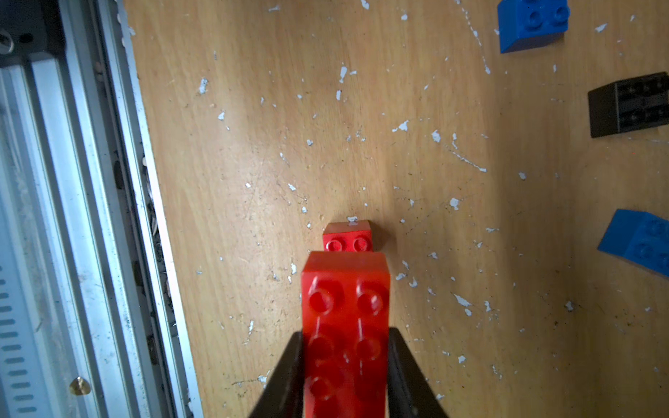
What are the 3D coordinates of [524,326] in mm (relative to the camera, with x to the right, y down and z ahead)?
(151, 87, 192)

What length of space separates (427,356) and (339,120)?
190 mm

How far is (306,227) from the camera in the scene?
0.639 feet

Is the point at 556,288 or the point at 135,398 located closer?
the point at 556,288

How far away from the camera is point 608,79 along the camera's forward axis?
0.169 meters

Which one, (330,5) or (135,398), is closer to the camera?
(330,5)

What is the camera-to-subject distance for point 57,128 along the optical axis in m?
0.201

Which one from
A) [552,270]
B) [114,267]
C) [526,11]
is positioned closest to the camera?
[526,11]

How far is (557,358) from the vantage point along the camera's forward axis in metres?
0.193

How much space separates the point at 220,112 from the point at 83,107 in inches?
4.59

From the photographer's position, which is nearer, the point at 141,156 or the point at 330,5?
the point at 330,5

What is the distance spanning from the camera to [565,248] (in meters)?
0.183

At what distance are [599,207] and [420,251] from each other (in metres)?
0.135

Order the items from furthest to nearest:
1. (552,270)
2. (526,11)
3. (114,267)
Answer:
(114,267) → (552,270) → (526,11)

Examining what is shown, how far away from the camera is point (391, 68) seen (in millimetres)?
178

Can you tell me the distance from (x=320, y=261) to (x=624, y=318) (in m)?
0.256

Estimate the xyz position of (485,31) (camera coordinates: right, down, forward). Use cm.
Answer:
(10.9, -11.9, 17.1)

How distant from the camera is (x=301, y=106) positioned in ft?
0.607

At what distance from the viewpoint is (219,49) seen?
18.5 cm

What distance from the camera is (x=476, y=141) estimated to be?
179 mm

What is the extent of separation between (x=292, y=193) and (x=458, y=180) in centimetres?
12.8

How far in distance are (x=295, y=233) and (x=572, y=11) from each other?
25.0 cm

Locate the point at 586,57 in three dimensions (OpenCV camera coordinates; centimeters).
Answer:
(18.0, -10.1, 16.9)
